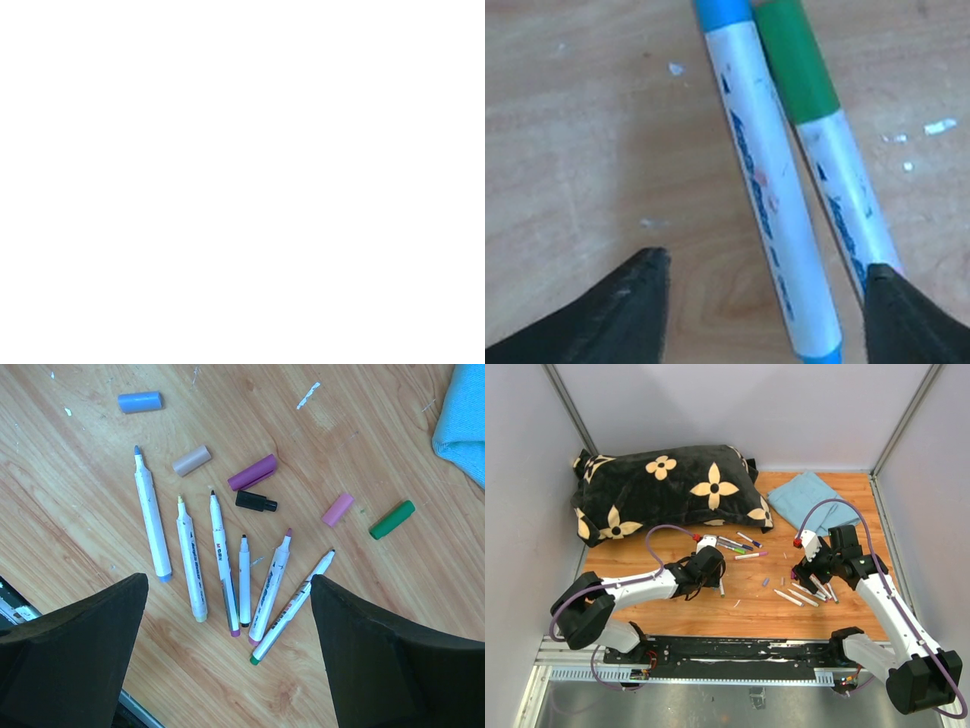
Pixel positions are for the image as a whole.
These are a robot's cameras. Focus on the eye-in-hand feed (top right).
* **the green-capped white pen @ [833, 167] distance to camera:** 17 centimetres
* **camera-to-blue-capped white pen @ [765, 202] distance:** 17 centimetres
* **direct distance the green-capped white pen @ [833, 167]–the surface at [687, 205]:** 4 centimetres
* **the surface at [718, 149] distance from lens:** 18 centimetres
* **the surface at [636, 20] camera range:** 17 centimetres
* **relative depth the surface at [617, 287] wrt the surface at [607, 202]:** -6 centimetres
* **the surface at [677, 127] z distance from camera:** 17 centimetres
